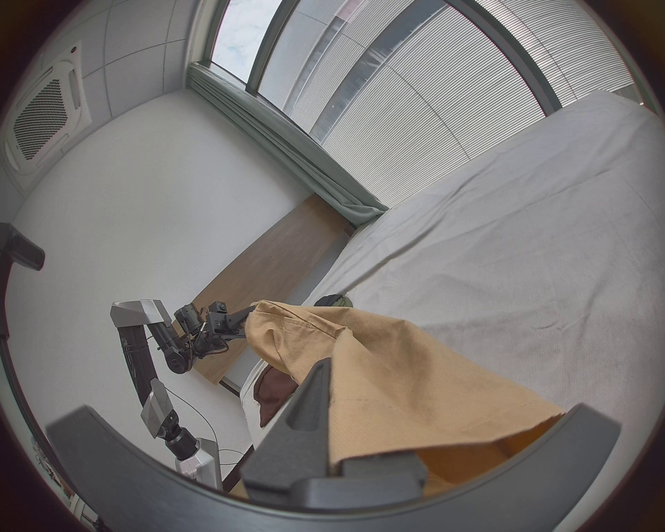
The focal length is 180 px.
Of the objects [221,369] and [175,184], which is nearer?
[221,369]

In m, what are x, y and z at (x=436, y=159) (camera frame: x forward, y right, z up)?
(0.904, 0.637, 0.655)

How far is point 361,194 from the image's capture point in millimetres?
1255

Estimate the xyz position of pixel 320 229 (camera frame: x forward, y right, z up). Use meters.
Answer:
(1.362, -0.087, 0.280)

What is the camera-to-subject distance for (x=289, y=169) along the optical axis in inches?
54.57

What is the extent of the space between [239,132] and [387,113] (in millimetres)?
1282

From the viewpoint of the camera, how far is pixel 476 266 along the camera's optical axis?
31.0cm

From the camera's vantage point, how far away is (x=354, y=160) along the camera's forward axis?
1.170 meters

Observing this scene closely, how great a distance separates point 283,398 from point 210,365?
60.4cm

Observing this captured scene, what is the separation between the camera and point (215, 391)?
30.36 inches

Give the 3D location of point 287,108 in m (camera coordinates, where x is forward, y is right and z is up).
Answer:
(1.118, -0.358, 1.256)

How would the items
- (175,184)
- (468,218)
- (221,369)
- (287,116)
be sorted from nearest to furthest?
(468,218), (221,369), (175,184), (287,116)

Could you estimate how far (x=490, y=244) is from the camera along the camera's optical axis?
1.018 feet

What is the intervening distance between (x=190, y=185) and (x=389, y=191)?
141.6 centimetres

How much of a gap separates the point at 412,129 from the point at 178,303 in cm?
167.6

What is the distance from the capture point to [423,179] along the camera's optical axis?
1.032 metres

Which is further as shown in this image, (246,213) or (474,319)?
(246,213)

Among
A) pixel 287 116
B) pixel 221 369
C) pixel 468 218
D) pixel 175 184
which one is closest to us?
pixel 468 218

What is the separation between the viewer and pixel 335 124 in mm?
1050

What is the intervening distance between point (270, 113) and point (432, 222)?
4.598 feet

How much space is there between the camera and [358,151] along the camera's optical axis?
1.113 meters

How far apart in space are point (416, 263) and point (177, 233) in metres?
1.268

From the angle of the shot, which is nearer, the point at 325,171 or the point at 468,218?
the point at 468,218
